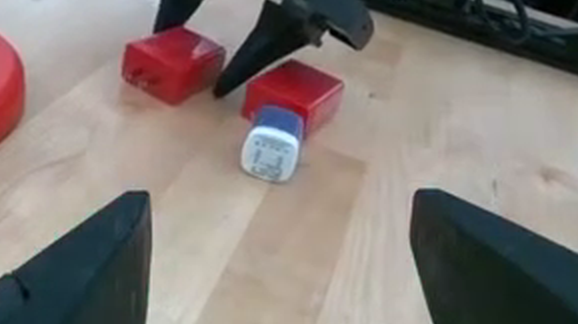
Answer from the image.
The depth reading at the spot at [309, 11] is 0.382 m.
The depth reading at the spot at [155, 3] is 0.534 m.
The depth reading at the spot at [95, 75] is 0.414 m.
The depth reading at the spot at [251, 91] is 0.398 m.
